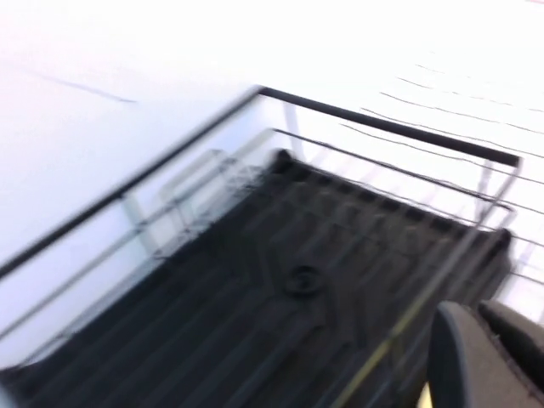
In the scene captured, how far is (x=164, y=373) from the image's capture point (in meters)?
0.467

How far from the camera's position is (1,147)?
15.81 inches

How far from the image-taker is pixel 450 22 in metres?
0.819

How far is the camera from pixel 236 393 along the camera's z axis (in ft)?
1.445

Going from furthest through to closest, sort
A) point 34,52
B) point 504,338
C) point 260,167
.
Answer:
point 260,167, point 34,52, point 504,338

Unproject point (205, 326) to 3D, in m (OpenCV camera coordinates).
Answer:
(-0.066, 0.114, 0.501)

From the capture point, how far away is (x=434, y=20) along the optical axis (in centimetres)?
81.8

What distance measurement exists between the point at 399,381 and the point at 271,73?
36.5 cm

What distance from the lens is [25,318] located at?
475 mm

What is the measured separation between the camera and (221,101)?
554mm

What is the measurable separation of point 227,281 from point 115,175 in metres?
0.156

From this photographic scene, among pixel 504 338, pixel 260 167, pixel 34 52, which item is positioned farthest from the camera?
pixel 260 167

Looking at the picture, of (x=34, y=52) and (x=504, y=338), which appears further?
(x=34, y=52)

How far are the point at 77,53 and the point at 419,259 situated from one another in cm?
36.7

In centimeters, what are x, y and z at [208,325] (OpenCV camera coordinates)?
(-6.3, 11.3, 50.2)

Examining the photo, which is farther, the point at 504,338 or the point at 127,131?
the point at 127,131

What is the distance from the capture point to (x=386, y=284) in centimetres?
50.4

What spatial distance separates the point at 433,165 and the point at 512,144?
0.322 feet

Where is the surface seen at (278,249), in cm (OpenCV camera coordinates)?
(0.5, 4.4, 56.3)

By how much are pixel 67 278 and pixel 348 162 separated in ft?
1.163

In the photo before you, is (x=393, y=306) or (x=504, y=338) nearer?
(x=504, y=338)

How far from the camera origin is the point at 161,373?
467mm

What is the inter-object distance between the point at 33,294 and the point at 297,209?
0.290 m
